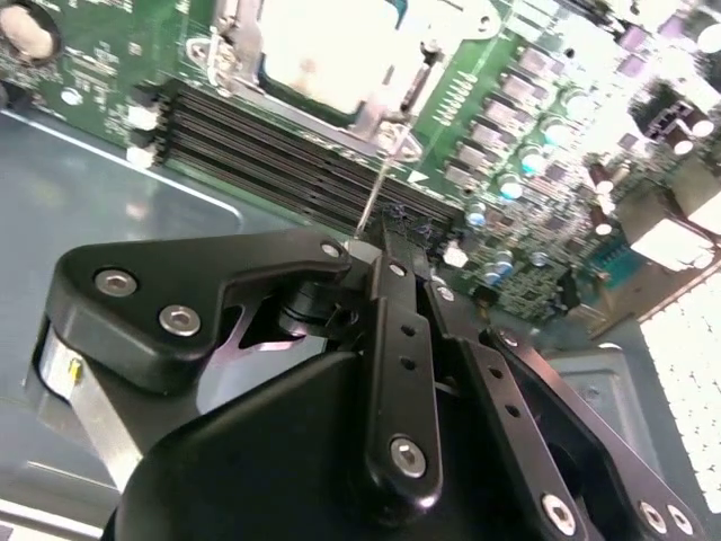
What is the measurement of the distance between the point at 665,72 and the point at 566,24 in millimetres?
40

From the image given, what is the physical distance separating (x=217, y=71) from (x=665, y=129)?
0.17 m

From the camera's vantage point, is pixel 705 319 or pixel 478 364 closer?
pixel 478 364

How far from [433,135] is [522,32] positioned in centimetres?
4.9

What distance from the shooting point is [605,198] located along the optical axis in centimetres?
19.1

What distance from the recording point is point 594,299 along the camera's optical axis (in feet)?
0.69

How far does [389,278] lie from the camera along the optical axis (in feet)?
0.37

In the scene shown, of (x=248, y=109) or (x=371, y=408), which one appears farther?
(x=248, y=109)

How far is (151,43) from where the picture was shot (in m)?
0.18

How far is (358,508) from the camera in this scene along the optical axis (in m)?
0.06

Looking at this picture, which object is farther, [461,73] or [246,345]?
[461,73]

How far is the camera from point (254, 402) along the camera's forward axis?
0.07 m

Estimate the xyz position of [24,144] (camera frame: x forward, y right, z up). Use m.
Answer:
(0.195, -0.147, 0.054)

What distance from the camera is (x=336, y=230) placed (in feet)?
0.74

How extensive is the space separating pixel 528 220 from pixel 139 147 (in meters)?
0.18

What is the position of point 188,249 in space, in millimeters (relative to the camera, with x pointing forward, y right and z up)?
(87, -33, 4)

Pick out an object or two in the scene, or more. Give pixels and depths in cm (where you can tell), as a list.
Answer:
- cpu cover (338, 111): 17.8 cm
- thin wire locking lever (380, 182)

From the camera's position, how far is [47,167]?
0.19 metres
